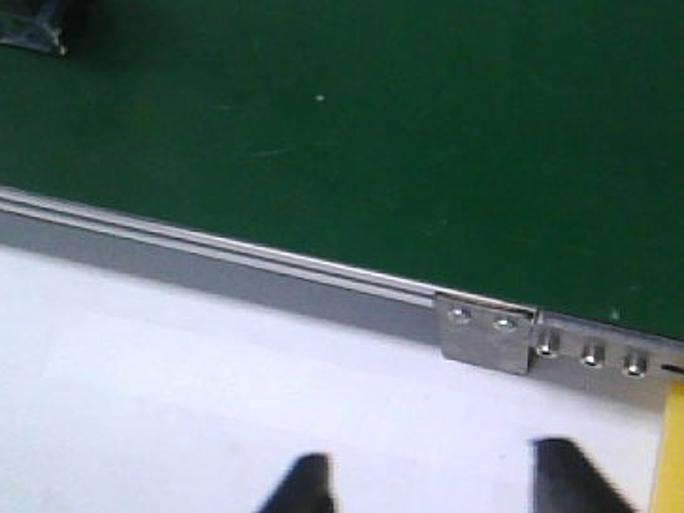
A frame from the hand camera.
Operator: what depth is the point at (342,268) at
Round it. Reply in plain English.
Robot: 0.31 m.
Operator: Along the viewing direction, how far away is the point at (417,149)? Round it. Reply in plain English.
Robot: Somewhere near 0.32 m.
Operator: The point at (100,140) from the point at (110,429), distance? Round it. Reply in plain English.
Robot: Around 0.11 m.
